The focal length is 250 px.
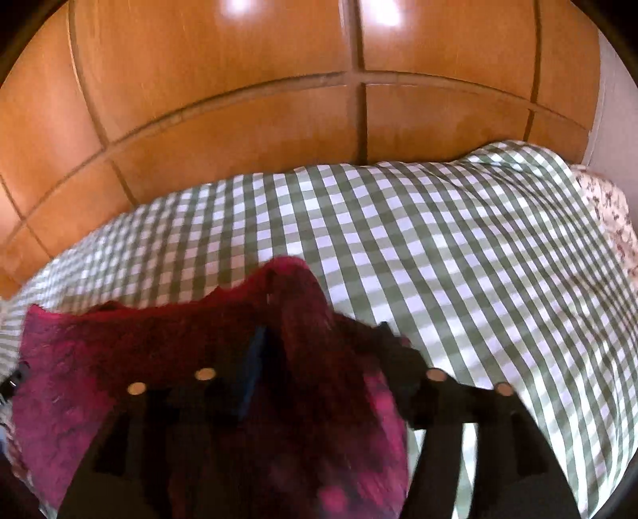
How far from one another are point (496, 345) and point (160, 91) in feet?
1.63

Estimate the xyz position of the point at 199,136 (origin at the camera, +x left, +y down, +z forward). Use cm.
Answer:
(18.3, -20.7, 31.3)

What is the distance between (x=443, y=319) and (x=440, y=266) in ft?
0.17

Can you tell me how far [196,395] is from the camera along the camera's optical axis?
62 millimetres

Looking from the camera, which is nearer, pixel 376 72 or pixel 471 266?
pixel 471 266

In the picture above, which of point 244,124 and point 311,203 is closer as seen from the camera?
point 311,203

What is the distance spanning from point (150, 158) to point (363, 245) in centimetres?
37.7

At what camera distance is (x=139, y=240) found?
0.25 m

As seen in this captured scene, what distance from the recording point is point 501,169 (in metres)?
0.26

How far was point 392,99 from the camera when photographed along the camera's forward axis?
0.31 m

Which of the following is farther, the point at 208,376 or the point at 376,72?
the point at 376,72

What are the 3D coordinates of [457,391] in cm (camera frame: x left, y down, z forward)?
(-4.5, 3.9, 6.1)

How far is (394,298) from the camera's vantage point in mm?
180

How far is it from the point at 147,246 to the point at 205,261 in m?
0.10

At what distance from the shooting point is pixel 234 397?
0.06 m

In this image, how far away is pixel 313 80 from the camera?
278 mm

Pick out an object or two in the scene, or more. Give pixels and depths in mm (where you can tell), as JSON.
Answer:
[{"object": "checked bedcover", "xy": [458, 248], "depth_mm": 205}, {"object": "floral fabric", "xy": [610, 223]}, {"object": "magenta garment", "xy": [179, 347]}, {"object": "wardrobe doors", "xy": [239, 100], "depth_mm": 283}]

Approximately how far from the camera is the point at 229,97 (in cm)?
27.7
